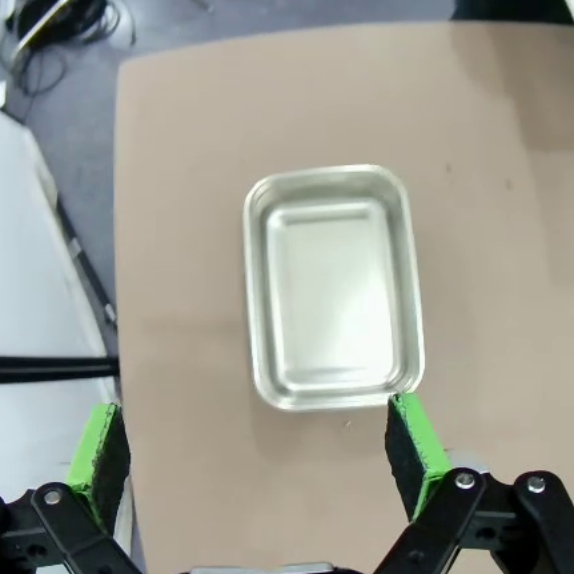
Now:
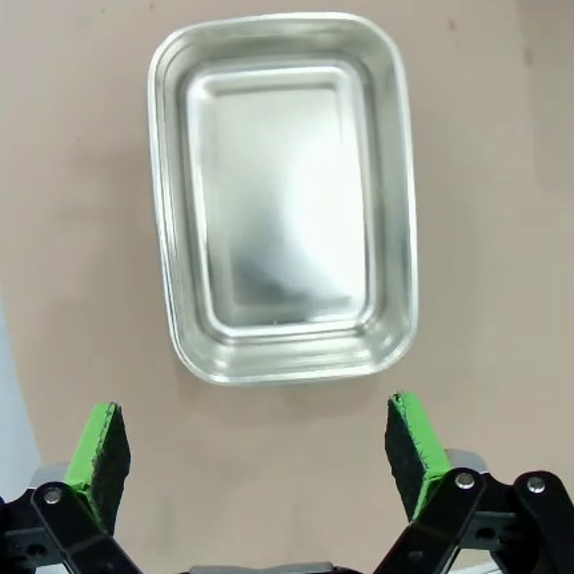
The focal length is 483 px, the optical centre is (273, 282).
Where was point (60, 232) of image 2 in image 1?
[174, 314]
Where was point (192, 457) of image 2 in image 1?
[260, 489]
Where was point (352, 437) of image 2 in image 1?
[385, 474]
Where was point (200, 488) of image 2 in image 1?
[264, 516]
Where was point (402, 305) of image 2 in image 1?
[414, 359]
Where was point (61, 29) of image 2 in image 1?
[179, 174]
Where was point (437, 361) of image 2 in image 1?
[449, 412]
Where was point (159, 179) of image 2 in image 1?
[250, 273]
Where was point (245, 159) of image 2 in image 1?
[306, 267]
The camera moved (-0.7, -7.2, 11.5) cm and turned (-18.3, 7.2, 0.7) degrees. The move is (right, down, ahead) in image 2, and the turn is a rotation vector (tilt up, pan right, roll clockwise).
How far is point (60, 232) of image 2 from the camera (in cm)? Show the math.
Match in image 1: (174, 314)
Lens distortion: too large to triangulate
Estimated depth ≈ 28.8 cm
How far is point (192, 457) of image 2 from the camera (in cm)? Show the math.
Match in image 1: (260, 489)
Lens distortion: too large to triangulate
Estimated depth ≈ 31.4 cm
